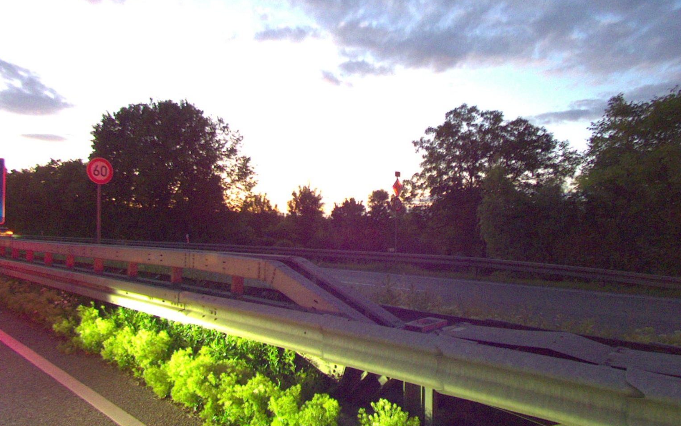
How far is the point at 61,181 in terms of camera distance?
164 ft

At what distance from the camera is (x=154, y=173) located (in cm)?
3166

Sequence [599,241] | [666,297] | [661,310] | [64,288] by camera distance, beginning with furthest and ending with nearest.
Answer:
[599,241] → [666,297] → [661,310] → [64,288]

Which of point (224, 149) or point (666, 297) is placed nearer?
point (666, 297)

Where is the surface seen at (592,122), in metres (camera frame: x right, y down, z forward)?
(9.44, -3.31, 16.70)

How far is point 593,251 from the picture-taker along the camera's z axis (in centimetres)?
1743

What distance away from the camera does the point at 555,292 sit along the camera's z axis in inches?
476

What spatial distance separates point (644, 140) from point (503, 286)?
26.1 ft

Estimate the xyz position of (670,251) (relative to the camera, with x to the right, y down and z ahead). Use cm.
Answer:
(1137, 130, 1530)

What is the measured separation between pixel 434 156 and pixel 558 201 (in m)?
17.6

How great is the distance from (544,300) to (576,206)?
922cm

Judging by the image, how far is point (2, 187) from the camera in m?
22.8

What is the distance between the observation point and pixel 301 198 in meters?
41.3

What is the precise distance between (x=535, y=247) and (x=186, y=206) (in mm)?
24108

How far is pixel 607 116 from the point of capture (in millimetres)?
17066

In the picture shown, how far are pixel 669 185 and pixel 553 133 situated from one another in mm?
18018

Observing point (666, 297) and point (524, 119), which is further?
point (524, 119)

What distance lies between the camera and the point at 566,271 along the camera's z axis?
13680mm

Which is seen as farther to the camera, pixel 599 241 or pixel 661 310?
pixel 599 241

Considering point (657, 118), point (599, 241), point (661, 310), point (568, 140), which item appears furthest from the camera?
point (568, 140)

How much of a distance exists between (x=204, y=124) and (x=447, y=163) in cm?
2102

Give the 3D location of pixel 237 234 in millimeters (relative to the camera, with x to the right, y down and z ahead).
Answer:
(-9004, 1794, 39053)

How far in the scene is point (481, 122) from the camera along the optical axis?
34714 mm
